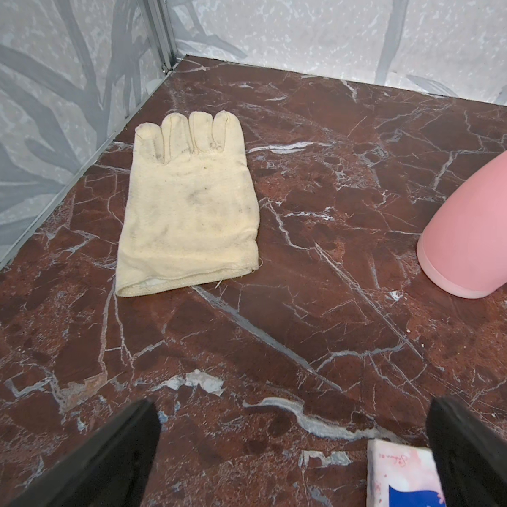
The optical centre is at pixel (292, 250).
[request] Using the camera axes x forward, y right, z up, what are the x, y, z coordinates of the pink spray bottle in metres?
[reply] (0.214, 0.149, 0.015)
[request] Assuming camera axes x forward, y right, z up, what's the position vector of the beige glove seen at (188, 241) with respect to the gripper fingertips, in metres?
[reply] (0.190, -0.104, 0.059)
